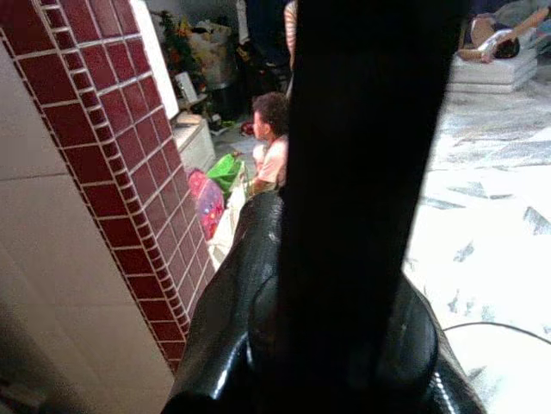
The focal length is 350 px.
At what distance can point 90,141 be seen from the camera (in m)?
0.41

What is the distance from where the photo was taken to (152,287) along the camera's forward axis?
0.52m

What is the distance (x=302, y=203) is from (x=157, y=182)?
19.80 inches

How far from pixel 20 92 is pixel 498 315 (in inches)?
44.82

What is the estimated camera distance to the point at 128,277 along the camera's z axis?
0.51 metres

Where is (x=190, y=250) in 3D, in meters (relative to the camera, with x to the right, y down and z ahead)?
(-0.151, 0.077, 0.608)

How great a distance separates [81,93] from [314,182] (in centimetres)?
42.1

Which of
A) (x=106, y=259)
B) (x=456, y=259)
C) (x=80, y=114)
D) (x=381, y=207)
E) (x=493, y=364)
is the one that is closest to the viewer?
(x=381, y=207)

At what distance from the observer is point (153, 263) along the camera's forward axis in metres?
0.50

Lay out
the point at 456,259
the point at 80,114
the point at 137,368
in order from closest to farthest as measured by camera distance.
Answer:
the point at 80,114 → the point at 137,368 → the point at 456,259

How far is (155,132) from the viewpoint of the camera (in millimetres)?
532

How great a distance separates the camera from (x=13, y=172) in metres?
0.45

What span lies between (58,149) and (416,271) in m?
1.04

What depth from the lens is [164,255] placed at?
51.5 cm

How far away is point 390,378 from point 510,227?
140.9 centimetres

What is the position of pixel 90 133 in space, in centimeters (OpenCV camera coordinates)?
(-21.8, -8.5, 40.5)

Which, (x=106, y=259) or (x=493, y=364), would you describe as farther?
(x=493, y=364)

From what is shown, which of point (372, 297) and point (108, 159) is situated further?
point (108, 159)

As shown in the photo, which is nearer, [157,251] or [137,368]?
[157,251]

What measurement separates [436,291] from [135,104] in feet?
3.17

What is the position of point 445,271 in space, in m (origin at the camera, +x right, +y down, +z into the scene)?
(0.536, 0.207, 1.103)

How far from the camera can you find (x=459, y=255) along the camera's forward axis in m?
1.15

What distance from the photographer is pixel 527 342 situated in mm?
878
